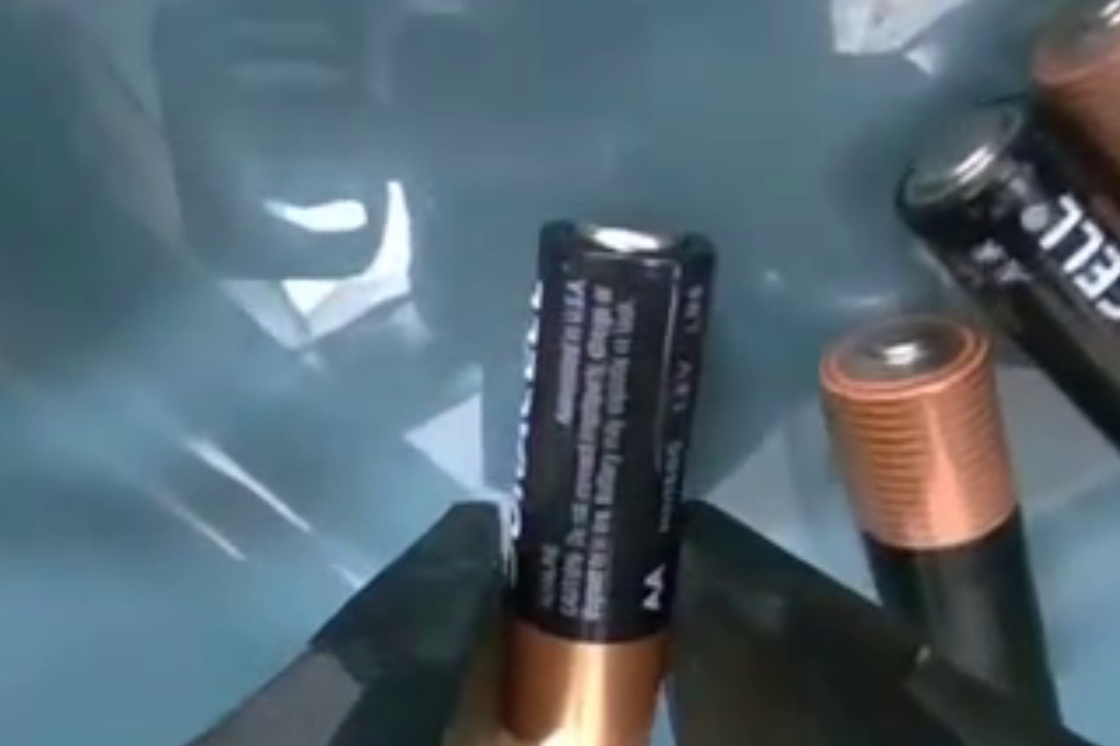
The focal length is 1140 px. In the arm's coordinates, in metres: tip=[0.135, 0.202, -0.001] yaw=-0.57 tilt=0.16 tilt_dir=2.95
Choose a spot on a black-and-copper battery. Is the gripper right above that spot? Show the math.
Black-and-copper battery: at (614, 425)
Spot straight below the gripper: (595, 557)
Gap right in the image ≈ 0.001 m
Gap up in the image ≈ 0.022 m
Image right, in the arm's axes = (cos(yaw), sin(yaw)) = (cos(-0.57), sin(-0.57)) = (0.842, -0.540)
Image up, in the arm's axes = (-sin(yaw), cos(yaw)) = (0.540, 0.842)
Move = gap right × image right + gap up × image up = 0.001 × (0.842, -0.540) + 0.022 × (0.540, 0.842) = (0.013, 0.018) m
New position = tip + move = (0.135, 0.202) + (0.013, 0.018) = (0.148, 0.220) m
Length of the move = √(0.013² + 0.018²) = 0.022 m
Lined up (within 0.02 m)? 0.022 ≥ 0.02, so no
